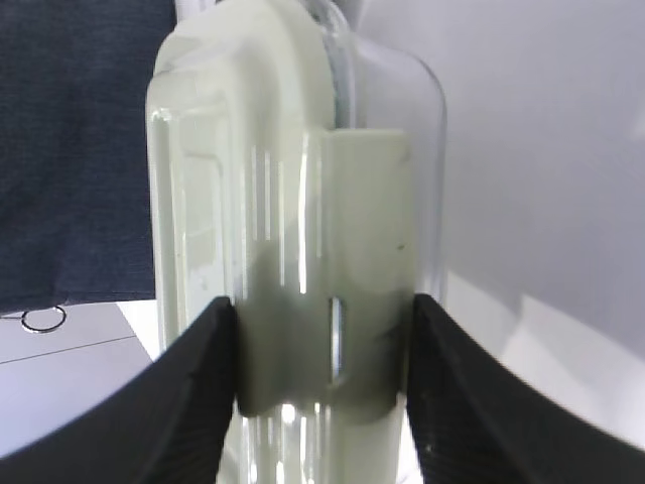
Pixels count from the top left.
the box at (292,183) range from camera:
9.7 centimetres
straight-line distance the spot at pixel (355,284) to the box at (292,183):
2.4 centimetres
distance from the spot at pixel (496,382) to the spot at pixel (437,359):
1.3 centimetres
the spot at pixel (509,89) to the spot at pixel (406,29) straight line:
4.9 centimetres
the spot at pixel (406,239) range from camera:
10.2 centimetres
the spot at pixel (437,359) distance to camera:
9.1 centimetres
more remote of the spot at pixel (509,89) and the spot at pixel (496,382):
The spot at pixel (509,89)
